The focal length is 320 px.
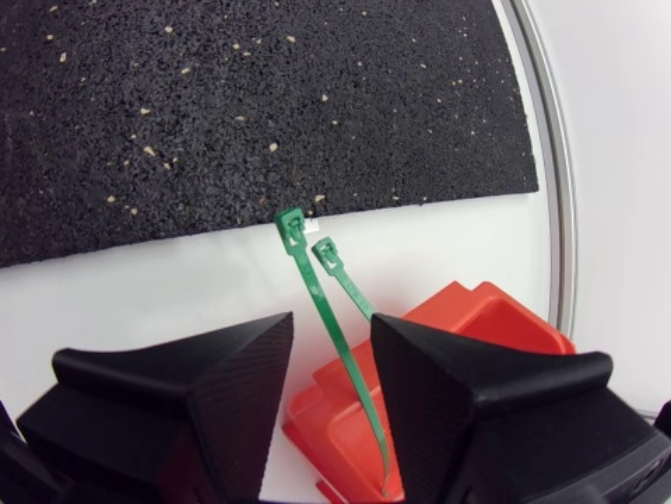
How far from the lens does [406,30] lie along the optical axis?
0.21 metres

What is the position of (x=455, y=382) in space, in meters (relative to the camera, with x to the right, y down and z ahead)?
(0.020, 0.022, 0.047)

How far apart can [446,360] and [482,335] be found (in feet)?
0.52

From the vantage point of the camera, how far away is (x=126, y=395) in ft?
0.12

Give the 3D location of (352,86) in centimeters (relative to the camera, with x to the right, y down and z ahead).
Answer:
(1.1, -10.5, 18.3)

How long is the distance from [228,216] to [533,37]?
507 mm

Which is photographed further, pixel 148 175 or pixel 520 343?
pixel 520 343

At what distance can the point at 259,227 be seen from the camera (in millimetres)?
170

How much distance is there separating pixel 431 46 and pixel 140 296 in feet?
0.92

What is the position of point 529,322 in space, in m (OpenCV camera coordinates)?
(0.114, 0.043, 0.159)

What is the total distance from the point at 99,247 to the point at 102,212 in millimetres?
16

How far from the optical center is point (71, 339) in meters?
0.12

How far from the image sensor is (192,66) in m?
0.13

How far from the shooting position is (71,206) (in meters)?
0.11

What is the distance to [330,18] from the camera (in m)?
0.17

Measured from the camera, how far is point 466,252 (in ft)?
0.89

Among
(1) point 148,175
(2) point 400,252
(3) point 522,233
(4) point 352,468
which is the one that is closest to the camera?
(4) point 352,468

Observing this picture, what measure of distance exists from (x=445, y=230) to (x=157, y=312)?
0.22 meters

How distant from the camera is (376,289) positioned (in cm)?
21.7

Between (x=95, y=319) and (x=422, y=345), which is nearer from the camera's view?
(x=422, y=345)

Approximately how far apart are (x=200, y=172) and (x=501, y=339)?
199 mm

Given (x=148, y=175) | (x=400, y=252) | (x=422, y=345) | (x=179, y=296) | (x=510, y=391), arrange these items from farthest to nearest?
(x=400, y=252), (x=179, y=296), (x=148, y=175), (x=422, y=345), (x=510, y=391)

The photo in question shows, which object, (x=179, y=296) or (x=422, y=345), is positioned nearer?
(x=422, y=345)
